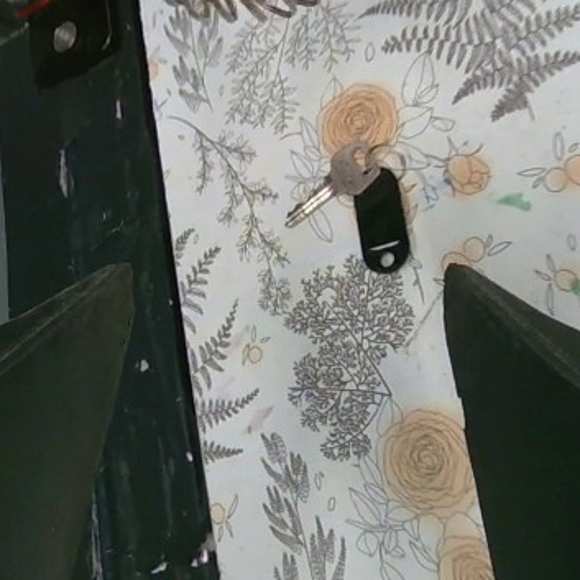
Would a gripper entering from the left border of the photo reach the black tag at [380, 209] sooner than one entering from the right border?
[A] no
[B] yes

A

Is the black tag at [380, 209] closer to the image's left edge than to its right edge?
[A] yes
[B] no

B

